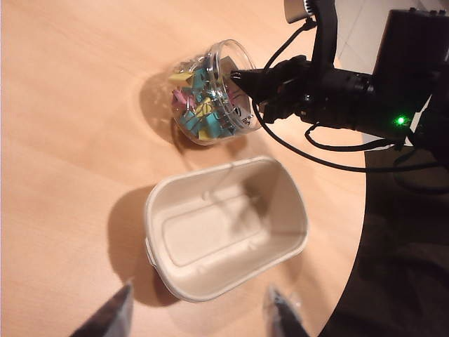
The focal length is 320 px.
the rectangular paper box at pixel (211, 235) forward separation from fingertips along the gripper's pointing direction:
20.4 centimetres
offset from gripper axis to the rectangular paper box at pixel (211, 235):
1.3 centimetres left; 15.2 centimetres down
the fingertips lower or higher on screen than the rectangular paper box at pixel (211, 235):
lower
